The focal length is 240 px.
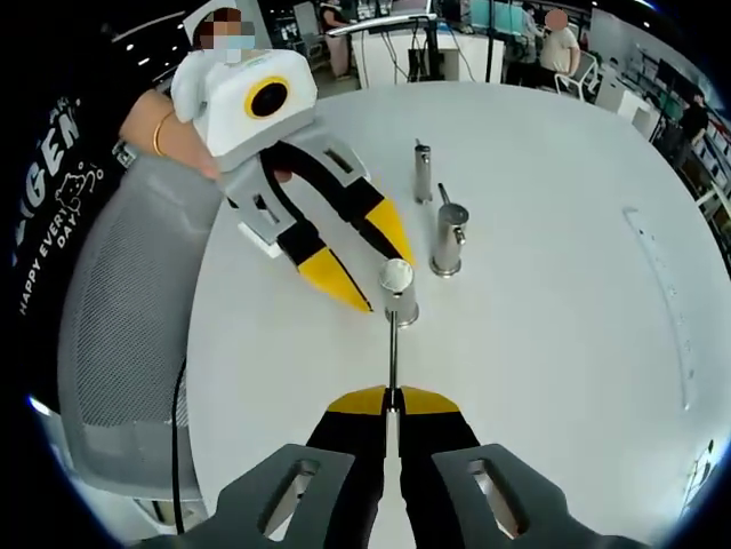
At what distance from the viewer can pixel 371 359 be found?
17.2cm

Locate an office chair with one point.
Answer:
(126, 344)

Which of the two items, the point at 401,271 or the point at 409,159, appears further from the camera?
the point at 409,159

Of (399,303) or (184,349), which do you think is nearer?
(399,303)

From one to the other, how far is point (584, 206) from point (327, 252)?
0.299 metres

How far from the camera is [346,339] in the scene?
0.596 feet

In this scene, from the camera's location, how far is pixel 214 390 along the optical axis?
171 millimetres

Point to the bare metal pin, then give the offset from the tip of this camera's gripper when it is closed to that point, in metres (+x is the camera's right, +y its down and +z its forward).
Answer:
(396, 279), offset (0.004, -0.062, -0.001)

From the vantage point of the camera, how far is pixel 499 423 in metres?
0.137

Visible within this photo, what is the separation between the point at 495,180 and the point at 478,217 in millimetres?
68

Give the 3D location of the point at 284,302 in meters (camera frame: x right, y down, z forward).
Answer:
(-0.085, 0.020, 0.203)

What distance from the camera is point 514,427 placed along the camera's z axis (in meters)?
0.133

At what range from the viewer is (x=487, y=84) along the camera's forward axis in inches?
15.68

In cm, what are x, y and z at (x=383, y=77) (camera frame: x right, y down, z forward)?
(1.6, -151.9, 135.4)

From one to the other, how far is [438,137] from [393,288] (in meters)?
0.269

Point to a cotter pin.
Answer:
(392, 349)

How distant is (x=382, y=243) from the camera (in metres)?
0.151

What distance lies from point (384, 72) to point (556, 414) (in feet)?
6.675

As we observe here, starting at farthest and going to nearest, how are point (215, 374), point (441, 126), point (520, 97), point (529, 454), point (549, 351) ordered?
point (520, 97) > point (441, 126) > point (215, 374) > point (549, 351) > point (529, 454)

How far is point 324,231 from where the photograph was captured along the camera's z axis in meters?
0.233
